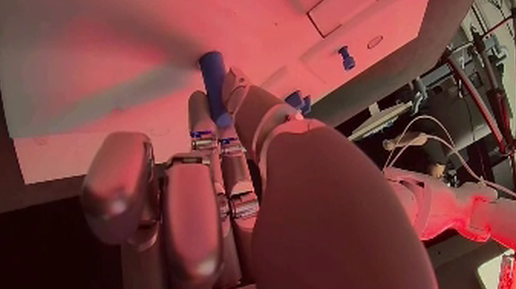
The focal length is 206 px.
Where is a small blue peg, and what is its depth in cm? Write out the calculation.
Position in the image: (213, 73)
Endpoints: (209, 52), (226, 126)
Size in pixels = √((226 - 209)² + (126 - 52)²) = 76 px
Actual size ≈ 4.5 cm
Depth = focal length × actual size / size in pixels = 206 × 4.5 / 76 = 12.2 cm
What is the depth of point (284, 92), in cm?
24.8
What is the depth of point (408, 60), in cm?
37.1
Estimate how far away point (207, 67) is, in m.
0.13
